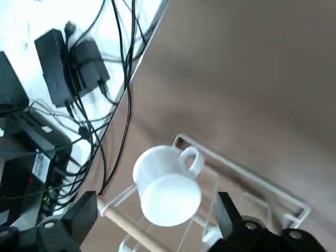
What's the spacing between the jaw tips and the white cup located at (167, 185)? In cm, please.
Answer:
5.4 centimetres
What's the spacing between the jaw tips and the cup rack located at (236, 179)? In cm, please.
Answer:
22.8 centimetres
